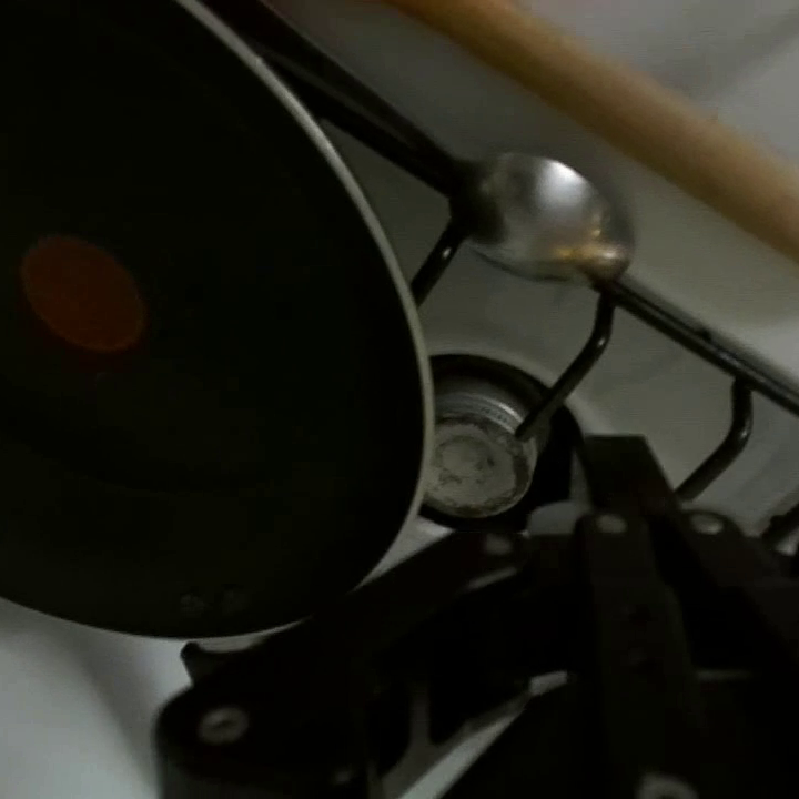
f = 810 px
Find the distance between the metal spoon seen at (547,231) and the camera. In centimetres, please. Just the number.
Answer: 25.7
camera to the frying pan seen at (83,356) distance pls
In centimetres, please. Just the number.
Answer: 31.4
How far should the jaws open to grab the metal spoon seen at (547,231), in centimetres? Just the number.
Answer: 3.7
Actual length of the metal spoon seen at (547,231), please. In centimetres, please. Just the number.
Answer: 5.2
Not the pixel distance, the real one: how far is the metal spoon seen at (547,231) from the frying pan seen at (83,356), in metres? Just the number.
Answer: 0.185
